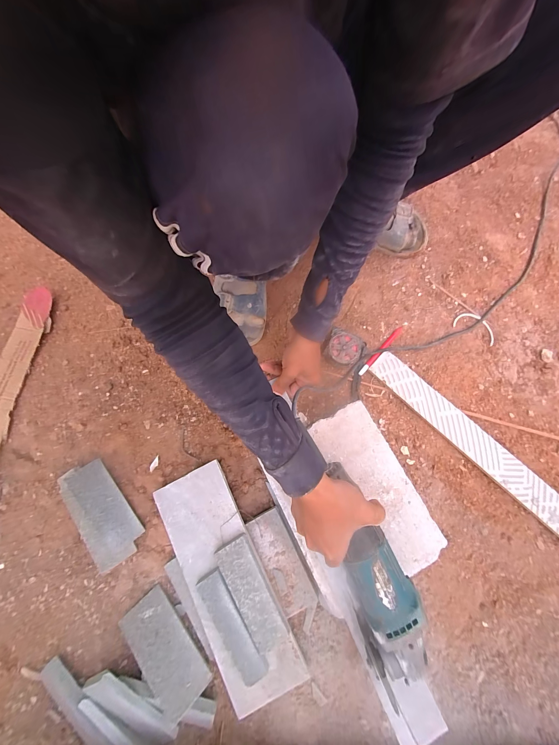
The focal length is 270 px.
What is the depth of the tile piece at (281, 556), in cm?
43.4
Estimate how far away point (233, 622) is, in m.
0.39
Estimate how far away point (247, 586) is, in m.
0.40
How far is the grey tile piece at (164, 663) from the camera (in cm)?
40.2
